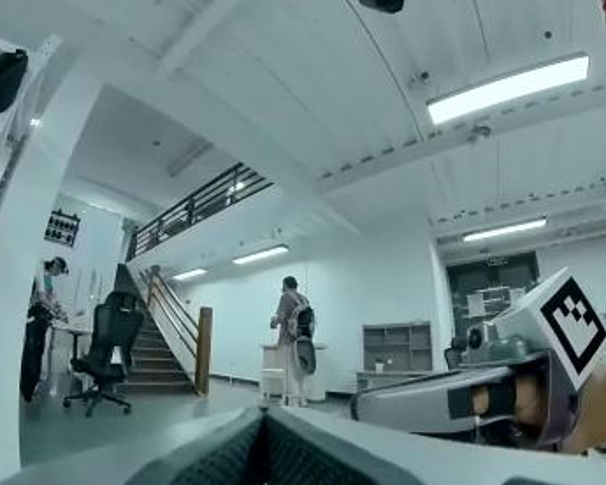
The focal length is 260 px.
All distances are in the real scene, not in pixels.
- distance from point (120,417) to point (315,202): 304 cm
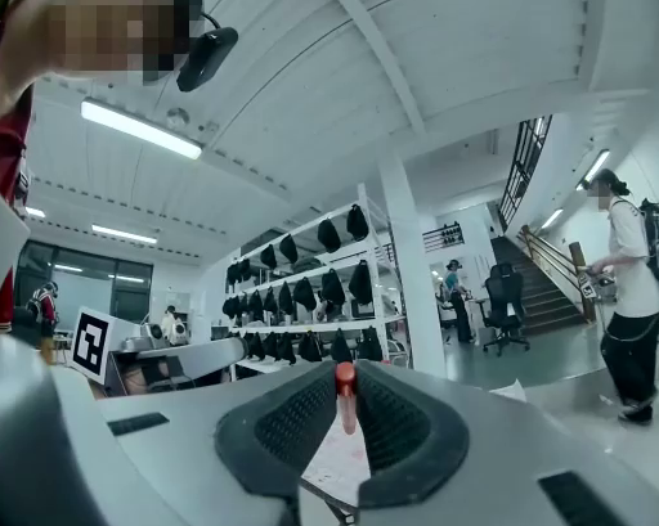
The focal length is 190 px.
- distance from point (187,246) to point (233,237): 141 cm
